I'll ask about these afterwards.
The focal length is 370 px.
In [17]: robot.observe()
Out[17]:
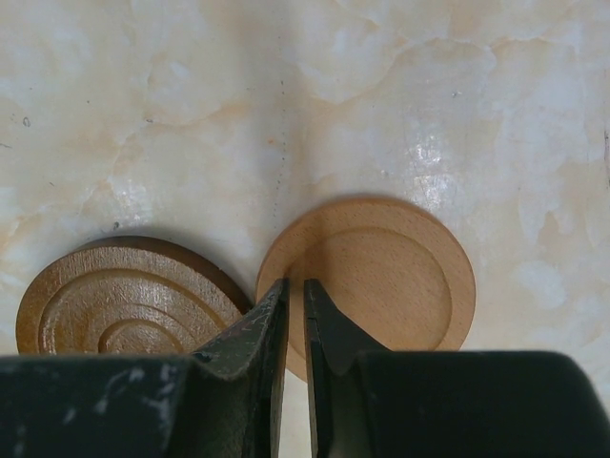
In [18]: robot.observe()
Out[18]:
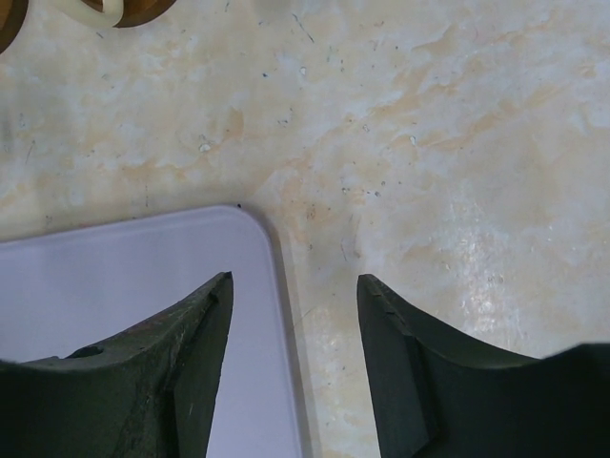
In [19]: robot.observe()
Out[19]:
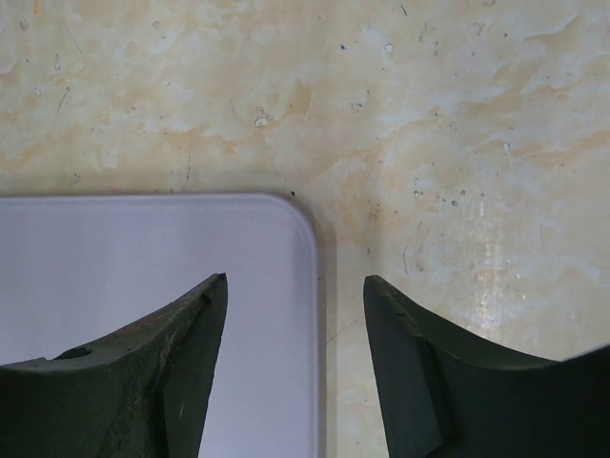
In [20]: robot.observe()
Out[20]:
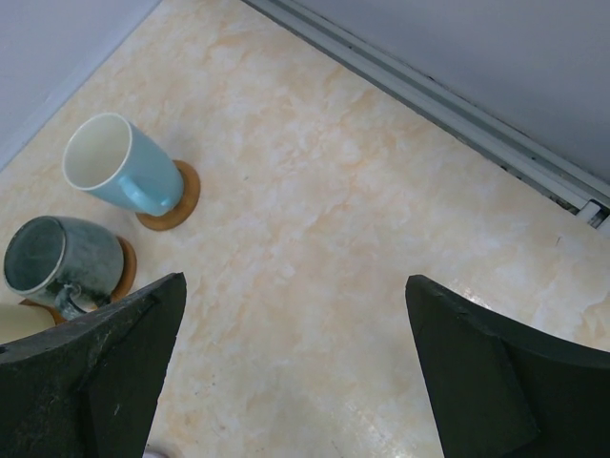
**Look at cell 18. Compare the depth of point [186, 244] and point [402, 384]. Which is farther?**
point [186, 244]

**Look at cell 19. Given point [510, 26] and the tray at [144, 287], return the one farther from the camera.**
tray at [144, 287]

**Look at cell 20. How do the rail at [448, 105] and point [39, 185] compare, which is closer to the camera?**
rail at [448, 105]

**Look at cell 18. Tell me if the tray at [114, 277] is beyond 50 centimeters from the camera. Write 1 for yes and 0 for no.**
0

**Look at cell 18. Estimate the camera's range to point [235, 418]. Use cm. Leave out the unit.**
25

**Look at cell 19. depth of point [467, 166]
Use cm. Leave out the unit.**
20

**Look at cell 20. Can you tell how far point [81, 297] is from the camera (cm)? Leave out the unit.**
37

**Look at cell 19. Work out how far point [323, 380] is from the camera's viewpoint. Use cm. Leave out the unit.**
23

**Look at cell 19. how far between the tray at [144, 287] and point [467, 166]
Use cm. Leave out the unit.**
21

